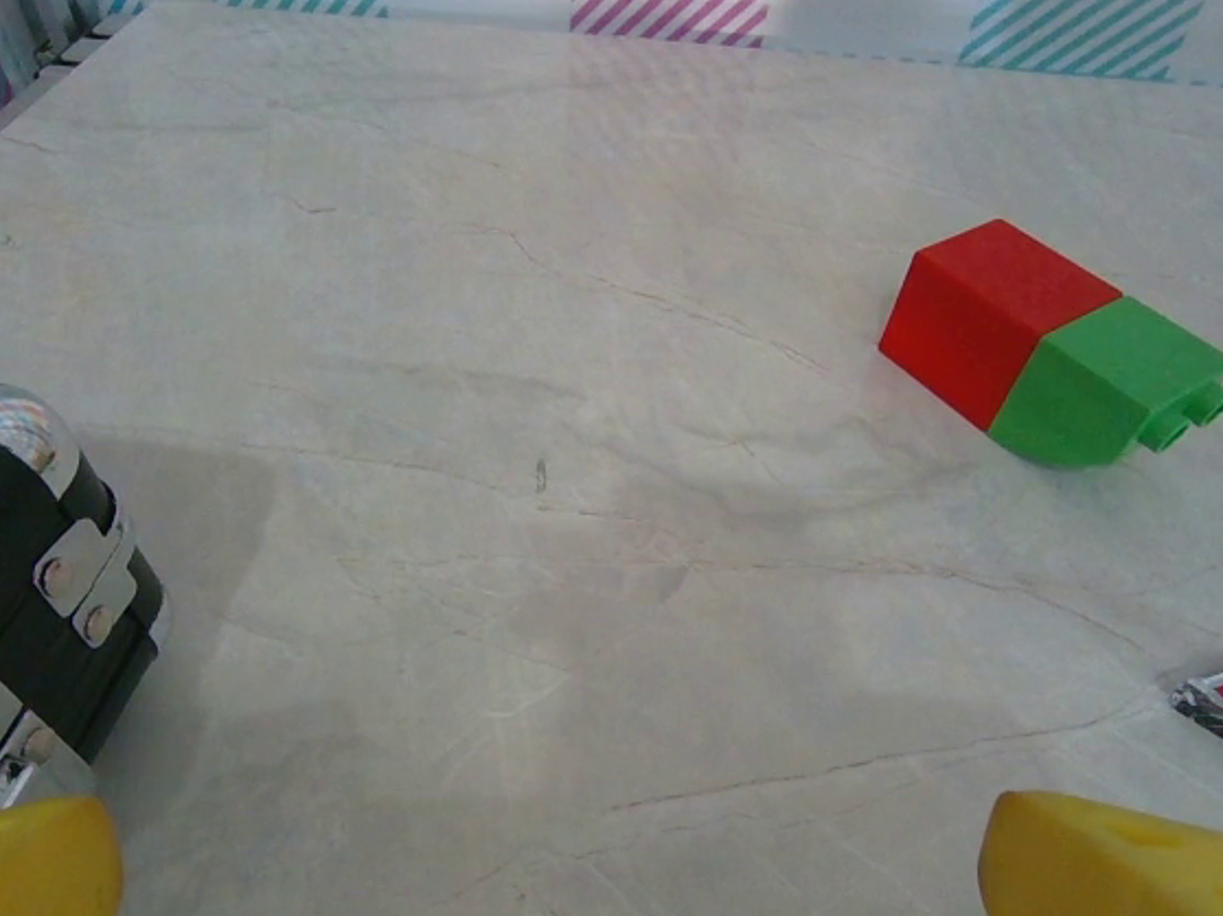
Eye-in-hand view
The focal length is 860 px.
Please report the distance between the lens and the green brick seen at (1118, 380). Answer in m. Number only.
0.187
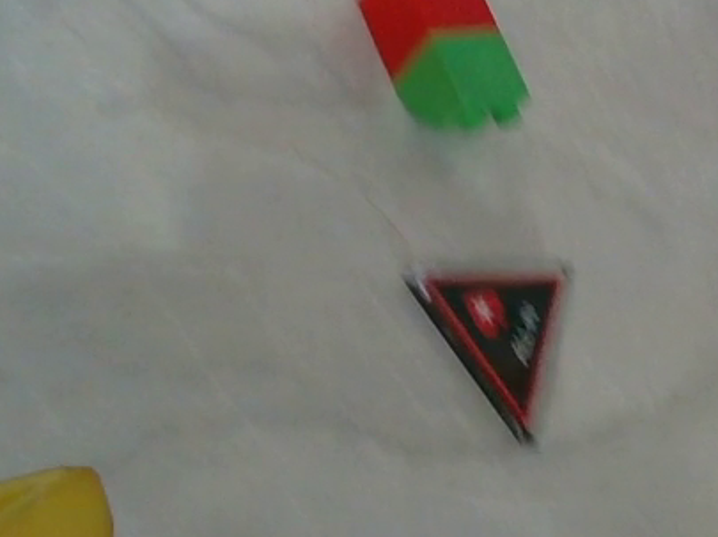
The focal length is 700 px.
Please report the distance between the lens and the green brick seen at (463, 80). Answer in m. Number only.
0.237
